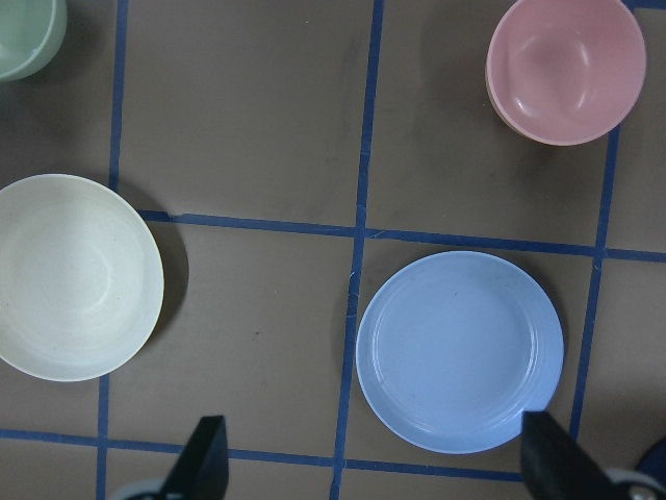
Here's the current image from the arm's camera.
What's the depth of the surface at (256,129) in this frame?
47.1cm

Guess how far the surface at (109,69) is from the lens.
46.6cm

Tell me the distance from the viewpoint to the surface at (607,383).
49.3cm

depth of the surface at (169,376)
49.3cm

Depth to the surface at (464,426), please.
49.3cm

